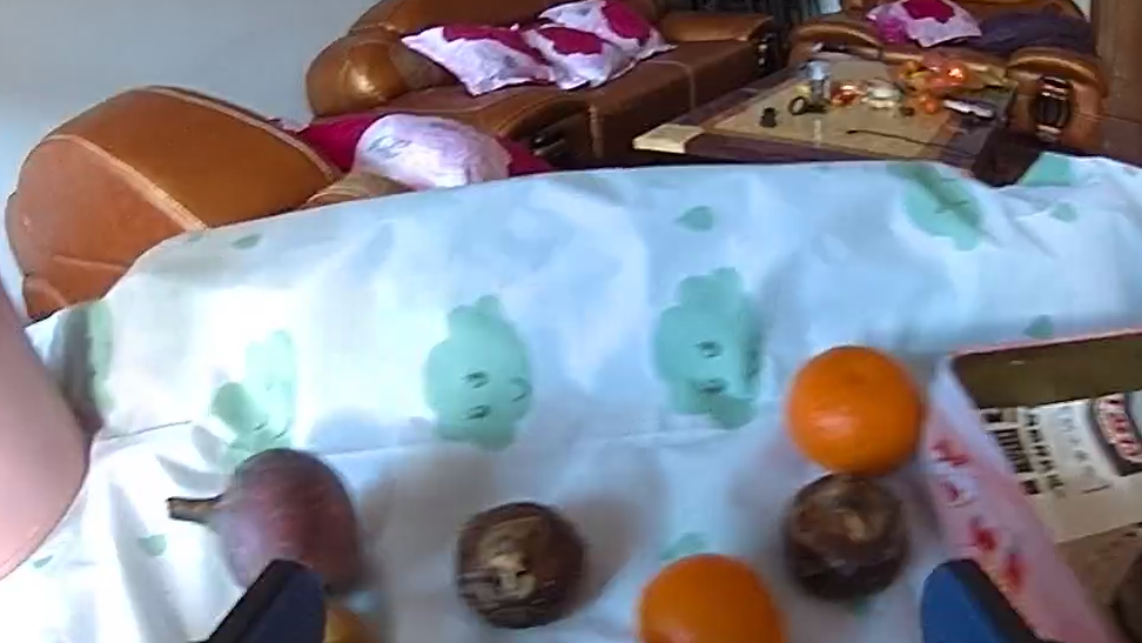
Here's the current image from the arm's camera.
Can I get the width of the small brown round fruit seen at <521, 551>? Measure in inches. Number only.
1.4
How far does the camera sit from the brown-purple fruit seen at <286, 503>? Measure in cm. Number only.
18.6
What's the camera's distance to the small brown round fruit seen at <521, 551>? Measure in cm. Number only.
19.2
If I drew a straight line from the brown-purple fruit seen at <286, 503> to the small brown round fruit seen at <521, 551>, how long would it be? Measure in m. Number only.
0.069
